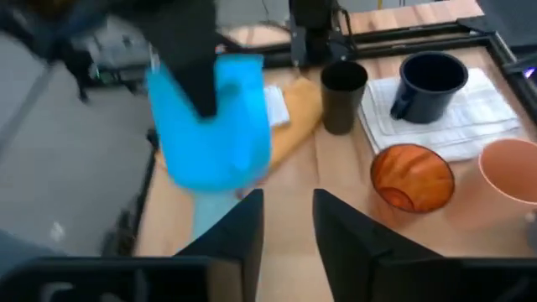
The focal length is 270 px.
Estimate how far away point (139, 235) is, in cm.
49.5
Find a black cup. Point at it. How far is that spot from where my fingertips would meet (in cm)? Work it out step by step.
Where the fingertips would meet: at (292, 199), depth ≈ 10.9 cm
Black cup: at (344, 96), depth ≈ 43.2 cm
Ahead = object depth - fingertip depth = 43.2 - 10.9 = 32.3 cm
Right of the fingertips ≈ 11.4 cm
Down from the fingertips ≈ -10.8 cm
Distance = √(ahead² + right² + down²) = √(32.3² + 11.4² + (-10.8)²) = 35.9 cm
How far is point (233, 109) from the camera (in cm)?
16.2
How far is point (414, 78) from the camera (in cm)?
49.7
